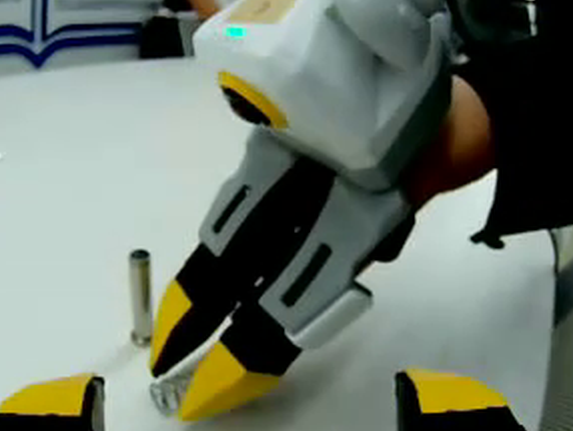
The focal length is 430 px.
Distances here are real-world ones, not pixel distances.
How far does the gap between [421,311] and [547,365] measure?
0.343 feet

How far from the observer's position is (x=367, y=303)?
0.150 meters

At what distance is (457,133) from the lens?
0.161 meters

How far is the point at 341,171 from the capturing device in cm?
14.8

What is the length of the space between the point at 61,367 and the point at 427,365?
0.690ft

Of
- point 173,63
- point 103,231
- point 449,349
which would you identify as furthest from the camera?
point 173,63

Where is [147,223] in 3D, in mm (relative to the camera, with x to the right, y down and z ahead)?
(-117, 8, 347)

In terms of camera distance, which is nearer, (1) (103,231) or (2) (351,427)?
(2) (351,427)

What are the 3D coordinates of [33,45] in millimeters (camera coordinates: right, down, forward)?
(-1397, -936, 1916)

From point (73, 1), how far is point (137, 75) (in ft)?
5.138

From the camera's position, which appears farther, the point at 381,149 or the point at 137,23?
the point at 137,23

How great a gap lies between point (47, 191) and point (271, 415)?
31.1 centimetres

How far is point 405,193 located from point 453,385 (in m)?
0.072

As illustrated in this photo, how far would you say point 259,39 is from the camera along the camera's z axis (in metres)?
0.109

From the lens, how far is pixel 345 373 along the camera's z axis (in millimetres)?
229

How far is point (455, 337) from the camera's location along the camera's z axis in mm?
265

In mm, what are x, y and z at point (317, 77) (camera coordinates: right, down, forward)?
(9, -37, 110)

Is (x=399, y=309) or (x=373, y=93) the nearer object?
(x=373, y=93)

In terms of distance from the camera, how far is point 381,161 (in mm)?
128

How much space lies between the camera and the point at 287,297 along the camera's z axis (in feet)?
0.508

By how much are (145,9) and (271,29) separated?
2832 millimetres

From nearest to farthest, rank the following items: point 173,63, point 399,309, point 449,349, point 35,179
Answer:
point 449,349 → point 399,309 → point 35,179 → point 173,63

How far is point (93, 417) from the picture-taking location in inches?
3.19
